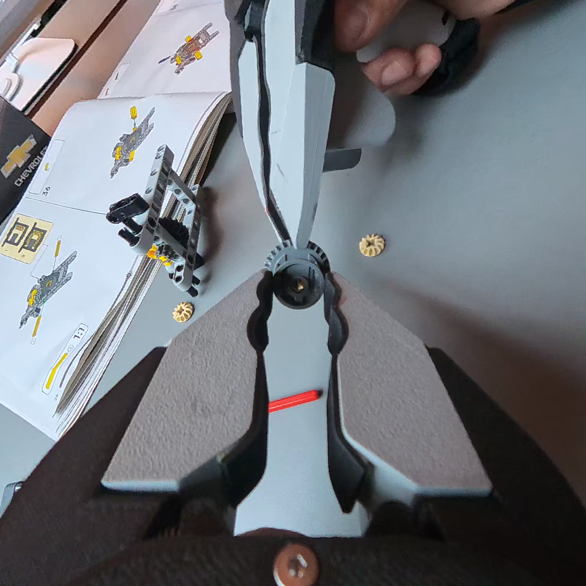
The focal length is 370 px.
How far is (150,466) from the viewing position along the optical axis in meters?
0.065

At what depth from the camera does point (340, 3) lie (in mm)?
146

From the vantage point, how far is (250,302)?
111mm

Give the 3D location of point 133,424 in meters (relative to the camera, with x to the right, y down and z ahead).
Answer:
(-0.032, 0.027, 0.074)

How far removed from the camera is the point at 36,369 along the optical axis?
0.246 m

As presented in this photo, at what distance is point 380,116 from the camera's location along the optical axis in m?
0.162

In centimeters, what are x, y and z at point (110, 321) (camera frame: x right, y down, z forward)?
(-11.4, 1.9, 23.3)

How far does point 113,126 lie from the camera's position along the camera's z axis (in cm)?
33.2

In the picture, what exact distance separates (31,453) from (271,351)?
0.532 feet

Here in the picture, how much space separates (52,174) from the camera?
13.45 inches

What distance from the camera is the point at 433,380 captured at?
0.083 meters

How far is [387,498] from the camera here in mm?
64

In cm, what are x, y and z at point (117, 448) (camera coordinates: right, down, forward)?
(-3.3, 3.0, 6.9)

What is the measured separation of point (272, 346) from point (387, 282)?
0.066 metres
